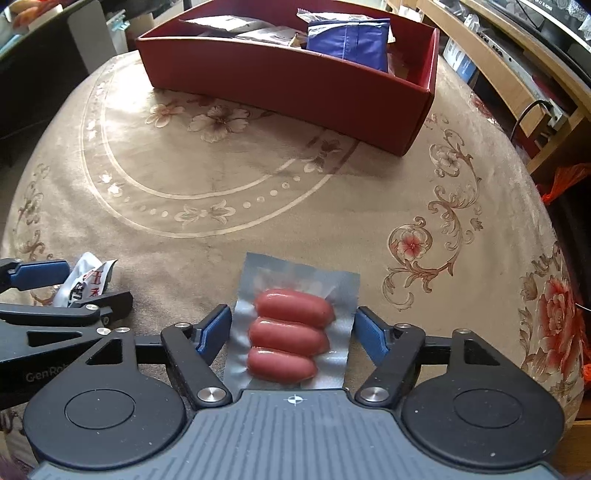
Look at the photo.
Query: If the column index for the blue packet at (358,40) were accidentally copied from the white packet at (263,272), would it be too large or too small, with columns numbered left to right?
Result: too small
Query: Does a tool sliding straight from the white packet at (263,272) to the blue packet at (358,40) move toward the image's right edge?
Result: yes
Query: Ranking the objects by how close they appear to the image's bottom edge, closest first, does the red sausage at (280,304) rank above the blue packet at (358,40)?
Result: yes
